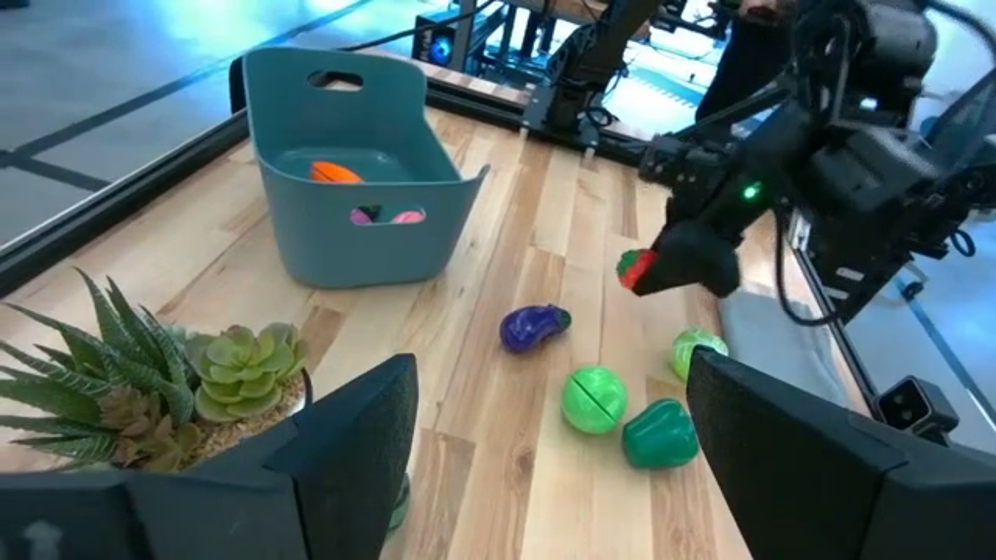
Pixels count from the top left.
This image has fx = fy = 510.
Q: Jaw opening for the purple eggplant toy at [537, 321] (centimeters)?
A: 3.3 cm.
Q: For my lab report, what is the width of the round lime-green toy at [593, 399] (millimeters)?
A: 48 mm.
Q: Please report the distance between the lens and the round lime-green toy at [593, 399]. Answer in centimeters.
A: 37.1 cm.
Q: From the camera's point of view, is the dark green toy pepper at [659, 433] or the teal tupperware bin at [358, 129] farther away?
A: The teal tupperware bin.
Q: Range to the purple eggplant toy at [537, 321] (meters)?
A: 0.436 m.
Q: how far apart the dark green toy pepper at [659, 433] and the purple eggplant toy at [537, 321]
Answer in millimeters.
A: 133 mm.
